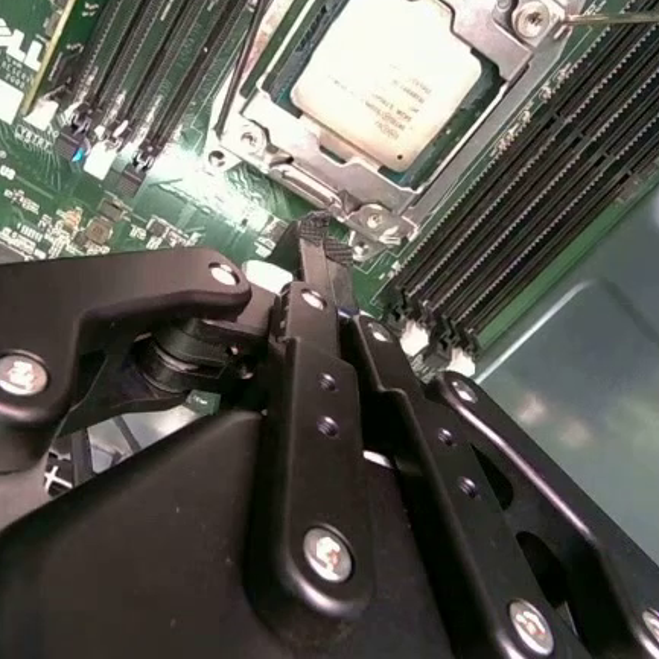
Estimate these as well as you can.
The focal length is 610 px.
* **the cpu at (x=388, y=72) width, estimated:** 4.2 cm
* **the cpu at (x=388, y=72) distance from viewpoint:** 16.7 cm
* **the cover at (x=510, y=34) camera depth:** 16.3 cm
